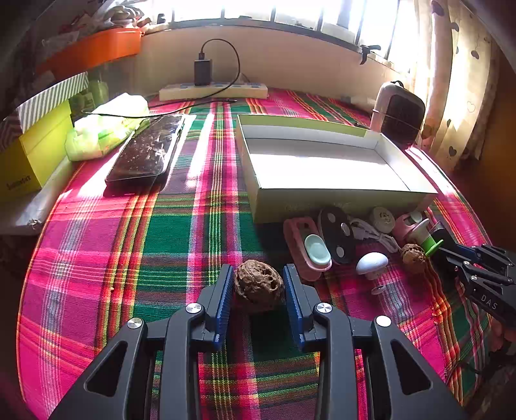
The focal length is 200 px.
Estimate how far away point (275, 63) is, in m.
0.446
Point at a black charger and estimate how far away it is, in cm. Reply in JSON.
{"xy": [203, 72], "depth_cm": 35.7}
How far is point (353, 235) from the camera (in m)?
0.151
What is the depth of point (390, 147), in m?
0.255
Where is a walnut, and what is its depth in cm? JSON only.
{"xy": [258, 285], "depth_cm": 10.3}
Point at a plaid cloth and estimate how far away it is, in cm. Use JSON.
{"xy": [180, 232], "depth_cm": 14.8}
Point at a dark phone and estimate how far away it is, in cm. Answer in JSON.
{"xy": [146, 152], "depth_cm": 19.8}
